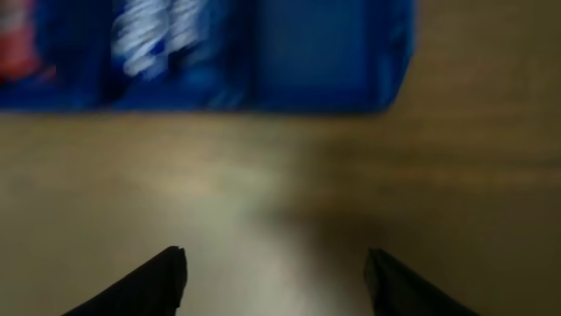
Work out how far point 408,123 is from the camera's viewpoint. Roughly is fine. 21 centimetres.
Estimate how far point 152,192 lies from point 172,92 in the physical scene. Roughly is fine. Just about 8 centimetres.
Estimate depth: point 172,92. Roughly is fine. Roughly 19 centimetres from the viewpoint.
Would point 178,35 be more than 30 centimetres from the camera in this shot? no
